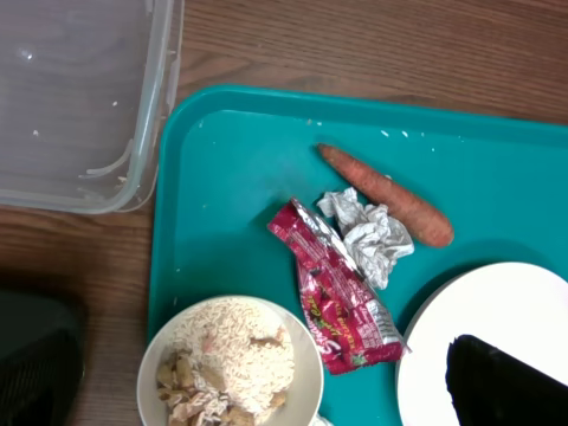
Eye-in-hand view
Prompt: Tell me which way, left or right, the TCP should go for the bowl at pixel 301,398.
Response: right

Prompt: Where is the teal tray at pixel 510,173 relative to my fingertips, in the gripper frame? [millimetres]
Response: right by 211 millimetres / down by 40 millimetres / forward by 242 millimetres

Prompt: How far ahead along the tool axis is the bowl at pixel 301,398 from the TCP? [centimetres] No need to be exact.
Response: 11 centimetres

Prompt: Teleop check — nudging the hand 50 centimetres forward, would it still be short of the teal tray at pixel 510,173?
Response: no

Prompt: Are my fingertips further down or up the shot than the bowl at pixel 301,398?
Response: up

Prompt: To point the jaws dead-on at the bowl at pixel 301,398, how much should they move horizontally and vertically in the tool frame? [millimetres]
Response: right by 25 millimetres / down by 161 millimetres

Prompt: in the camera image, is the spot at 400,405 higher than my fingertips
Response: no

